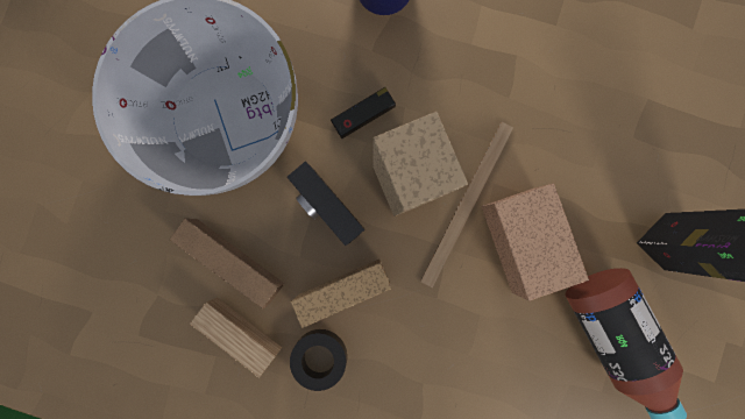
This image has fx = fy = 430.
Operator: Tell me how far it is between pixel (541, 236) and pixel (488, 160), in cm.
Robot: roughly 10 cm
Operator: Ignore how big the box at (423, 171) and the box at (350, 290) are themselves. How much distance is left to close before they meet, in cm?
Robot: roughly 5 cm
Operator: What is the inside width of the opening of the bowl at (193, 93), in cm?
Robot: roughly 17 cm
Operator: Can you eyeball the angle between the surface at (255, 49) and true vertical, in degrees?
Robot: roughly 30°
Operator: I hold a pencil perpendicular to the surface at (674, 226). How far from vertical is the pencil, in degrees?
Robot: roughly 90°
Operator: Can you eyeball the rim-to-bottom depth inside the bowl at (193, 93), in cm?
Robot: roughly 8 cm
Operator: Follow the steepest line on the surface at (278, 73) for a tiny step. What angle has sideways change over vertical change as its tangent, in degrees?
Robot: roughly 29°
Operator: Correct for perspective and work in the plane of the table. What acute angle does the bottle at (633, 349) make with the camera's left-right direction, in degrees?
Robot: roughly 62°
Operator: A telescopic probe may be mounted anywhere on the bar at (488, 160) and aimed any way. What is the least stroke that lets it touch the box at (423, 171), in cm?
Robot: roughly 2 cm
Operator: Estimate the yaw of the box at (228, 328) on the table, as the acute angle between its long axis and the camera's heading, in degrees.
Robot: roughly 50°
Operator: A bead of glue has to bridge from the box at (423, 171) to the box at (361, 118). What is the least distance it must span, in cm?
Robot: roughly 4 cm
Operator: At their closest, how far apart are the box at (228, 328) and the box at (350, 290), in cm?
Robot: roughly 4 cm
